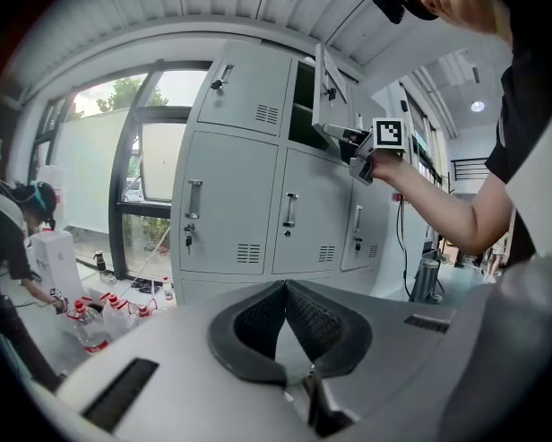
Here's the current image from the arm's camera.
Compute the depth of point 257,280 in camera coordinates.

~16.9 inches

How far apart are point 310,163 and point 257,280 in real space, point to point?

~17.0 inches

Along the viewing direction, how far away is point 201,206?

~14.0 inches

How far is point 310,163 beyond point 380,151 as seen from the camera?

~8.2 inches

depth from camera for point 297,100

~18.8 inches

